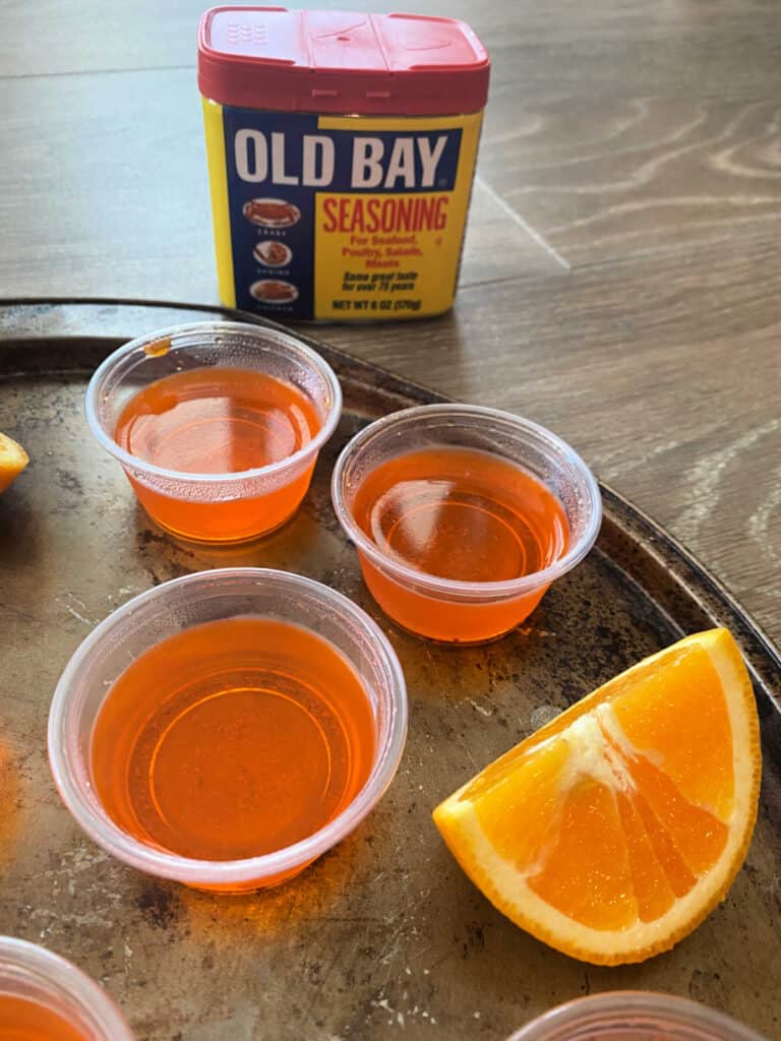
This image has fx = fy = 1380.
how big is the red shaker cap at <340, 62> lengthwise
Measure in millimetres. No need to be exact.

75 mm

the orange flesh segment at <621, 808> vs the orange jello shot at <463, 517>, which is further away

the orange jello shot

Any idea how wide the orange jello shot at <463, 517> is, in millimetres? No need to be exact.

67 mm

The orange flesh segment at <621, 808> width, in millimetres? No need to be exact.

69 mm

Set the gripper width for the old bay seasoning container at <339, 160>: how wide is it, in millimetres? No need to be exact.

82 mm

Would you mind estimating how wide the plastic cup rim at <247, 864> is, in millimetres? No need to be exact.

62 mm

Distance of the orange flesh segment at <621, 808> relative to the red shaker cap at <340, 62>, in millimetres? No need to be exact.

199 mm

Measure how far the orange jello shot at <463, 517> and the old bay seasoning container at <339, 160> are from each other. Measure in millimetres. No need to be exact.

102 mm

